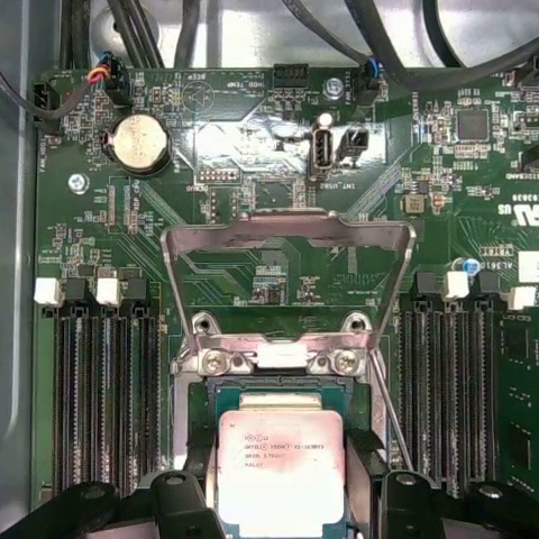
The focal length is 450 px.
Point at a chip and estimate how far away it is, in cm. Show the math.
Location: (473, 122)
Edges: (457, 125), (487, 125)
Apparent size = 487 − 457 = 30 px
Real size ≈ 1.1 cm
Depth = focal length × real size / apparent size = 450 × 1.1 / 30 = 16.5 cm
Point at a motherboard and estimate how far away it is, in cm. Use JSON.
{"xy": [495, 171], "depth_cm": 16.4}
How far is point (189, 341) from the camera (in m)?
0.161
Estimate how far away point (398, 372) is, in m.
0.160
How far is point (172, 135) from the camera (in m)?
0.166
